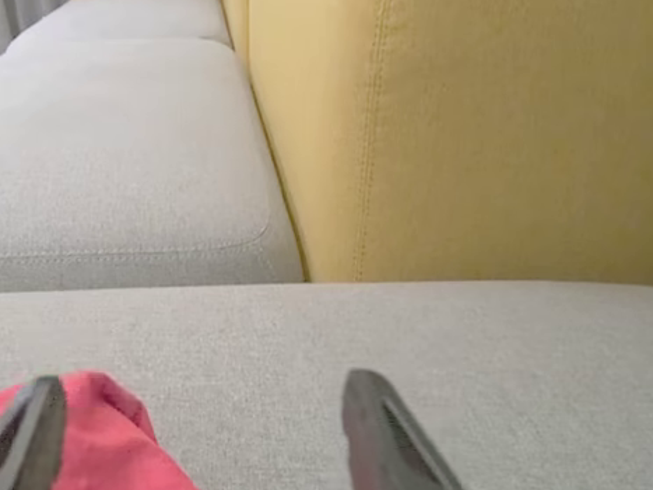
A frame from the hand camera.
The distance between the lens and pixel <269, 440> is 0.313 m.
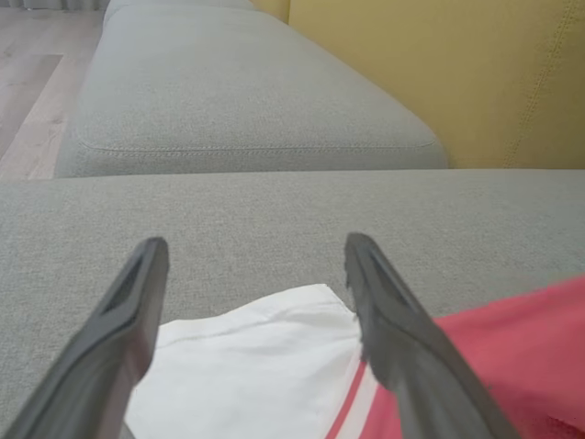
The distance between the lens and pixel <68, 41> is 2.327 m.
